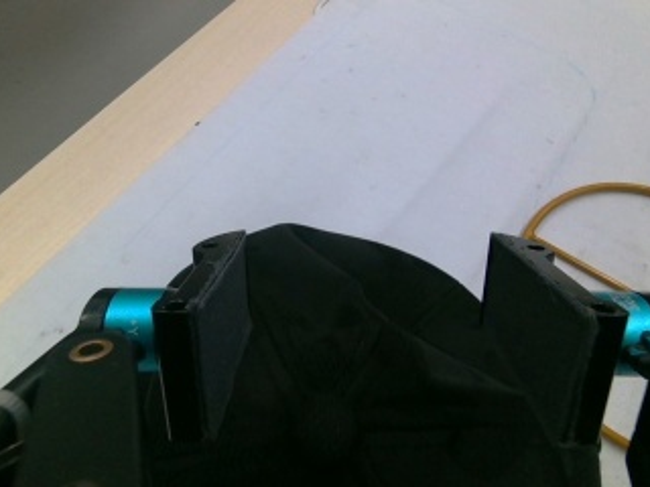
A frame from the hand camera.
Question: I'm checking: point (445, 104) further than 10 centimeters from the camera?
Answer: Yes

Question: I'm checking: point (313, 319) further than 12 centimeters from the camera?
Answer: Yes

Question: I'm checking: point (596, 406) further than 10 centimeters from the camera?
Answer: No

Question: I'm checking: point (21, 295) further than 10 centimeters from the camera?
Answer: Yes

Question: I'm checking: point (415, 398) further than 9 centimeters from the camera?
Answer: Yes

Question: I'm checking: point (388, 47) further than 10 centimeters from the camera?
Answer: Yes

